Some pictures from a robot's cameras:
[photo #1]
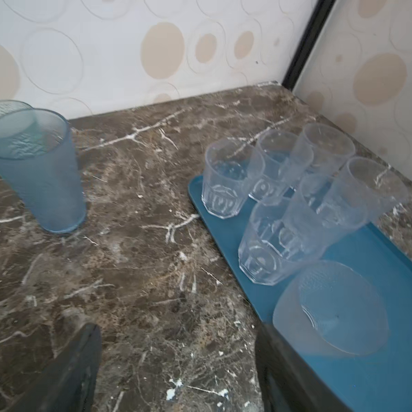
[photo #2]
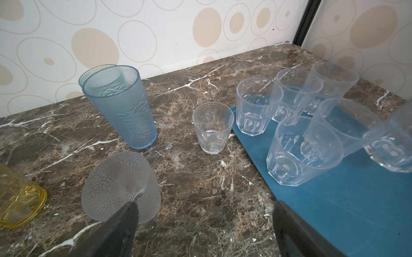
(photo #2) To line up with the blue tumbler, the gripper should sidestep left.
